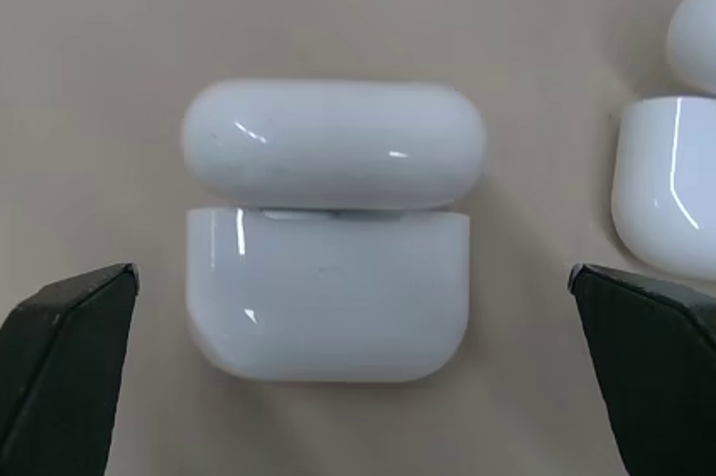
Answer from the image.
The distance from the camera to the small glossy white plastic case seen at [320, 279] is 11 centimeters.
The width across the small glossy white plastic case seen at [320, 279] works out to 5 centimeters.
